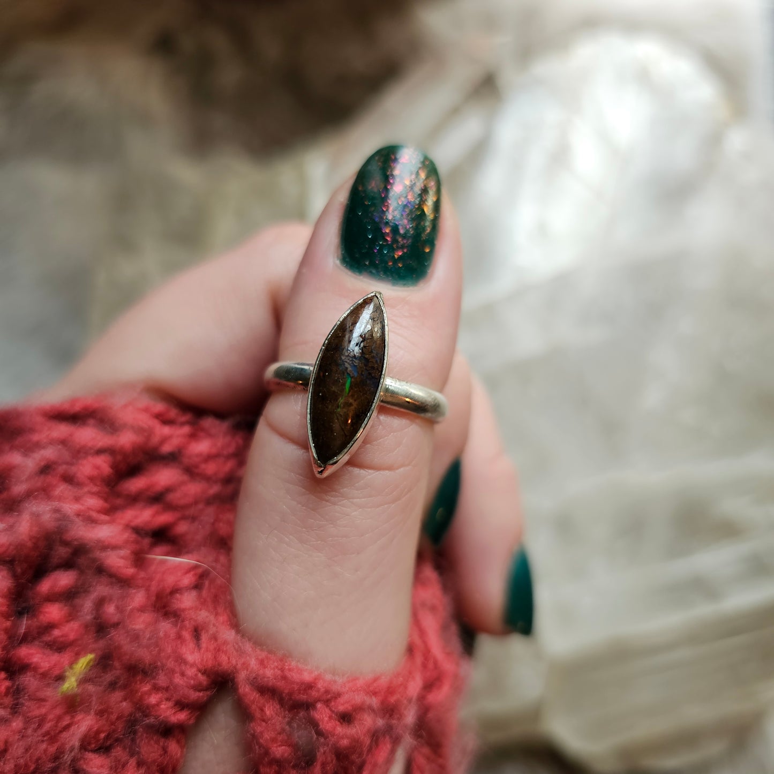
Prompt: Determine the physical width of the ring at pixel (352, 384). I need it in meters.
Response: 0.020 metres wide.

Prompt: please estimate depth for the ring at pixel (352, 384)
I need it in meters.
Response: 0.107 metres from the camera.

